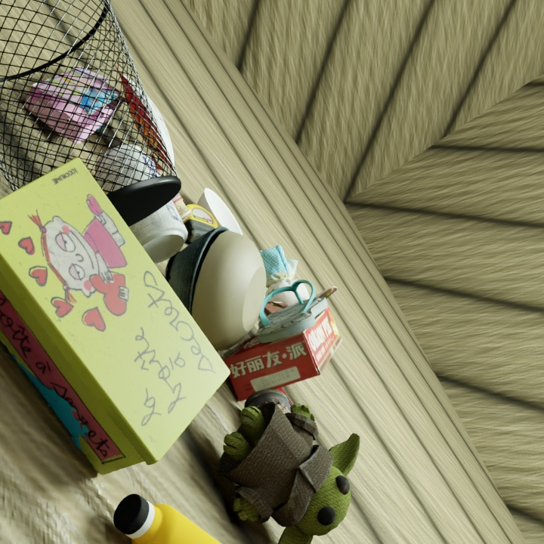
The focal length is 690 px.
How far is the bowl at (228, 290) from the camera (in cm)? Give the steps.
Opposite edges: (248, 237), (216, 349)
True size across the line of sight ≈ 14.4 cm
Size in the image = √((248 - 216)² + (349 - 237)²) = 116 px
Depth = focal length × true size / size in the image = 690 × 14.4 / 116 = 85.7 cm
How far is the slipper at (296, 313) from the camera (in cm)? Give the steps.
Opposite edges: (258, 325), (331, 293)
True size across the line of sight ≈ 10.6 cm
Size in the image = √((331 - 258)² + (325 - 293)²) = 80 px
Depth = focal length × true size / size in the image = 690 × 10.6 / 80 = 91.4 cm
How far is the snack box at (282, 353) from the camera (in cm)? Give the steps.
Opposite edges: (229, 379), (339, 334)
True size across the line of sight ≈ 16.5 cm
Size in the image = √((339 - 229)² + (379 - 334)²) = 119 px
Depth = focal length × true size / size in the image = 690 × 16.5 / 119 = 95.7 cm
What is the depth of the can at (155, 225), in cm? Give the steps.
Opposite edges: (112, 147), (180, 250)
True size across the line of sight ≈ 14.9 cm
Size in the image = √((180 - 112)² + (250 - 147)²) = 123 px
Depth = focal length × true size / size in the image = 690 × 14.9 / 123 = 83.6 cm
